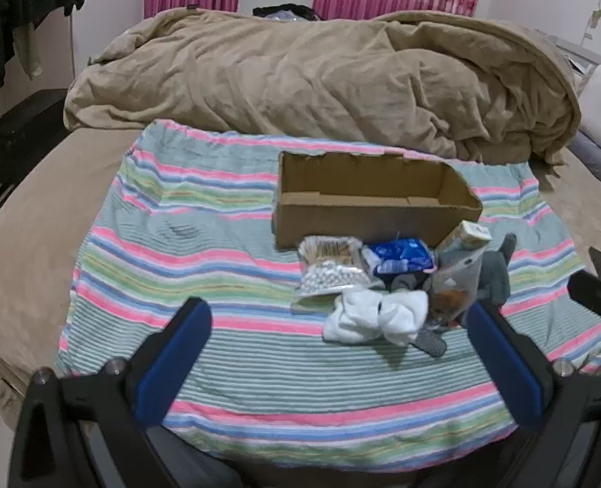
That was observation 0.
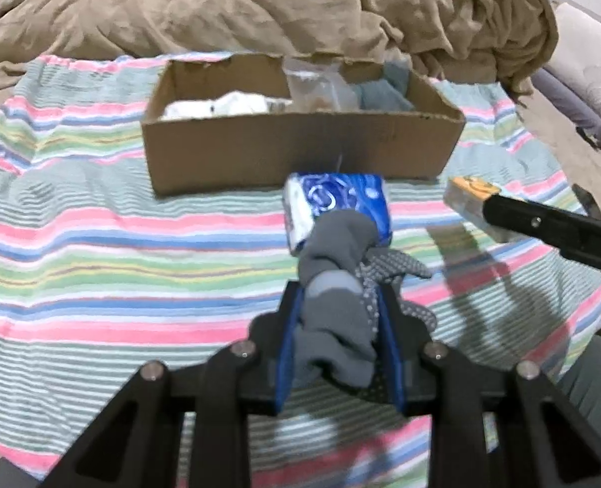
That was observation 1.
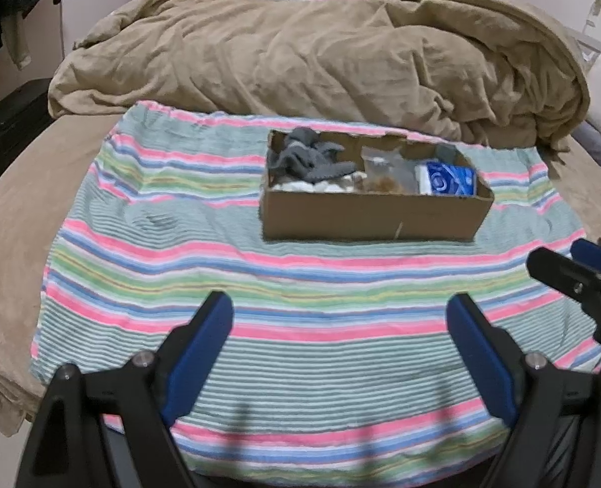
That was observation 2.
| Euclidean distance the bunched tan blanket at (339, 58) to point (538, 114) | 51.0 centimetres |
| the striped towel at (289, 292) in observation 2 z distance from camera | 27.8 centimetres |
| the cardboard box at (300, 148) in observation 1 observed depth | 20.6 centimetres |
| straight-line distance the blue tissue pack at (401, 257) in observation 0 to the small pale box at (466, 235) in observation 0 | 8.6 centimetres |
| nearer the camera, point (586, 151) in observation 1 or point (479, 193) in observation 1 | point (479, 193) in observation 1 |
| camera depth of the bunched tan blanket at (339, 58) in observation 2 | 45.4 centimetres |
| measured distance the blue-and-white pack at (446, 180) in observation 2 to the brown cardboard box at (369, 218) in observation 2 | 10.3 centimetres |
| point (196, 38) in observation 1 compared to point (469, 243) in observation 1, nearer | point (469, 243) in observation 1 |
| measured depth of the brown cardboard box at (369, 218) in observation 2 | 30.1 centimetres |
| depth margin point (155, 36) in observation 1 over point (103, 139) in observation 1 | 6.6 centimetres |
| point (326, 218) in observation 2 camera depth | 30.1 centimetres |
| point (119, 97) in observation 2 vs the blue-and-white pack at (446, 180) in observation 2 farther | point (119, 97) in observation 2 |
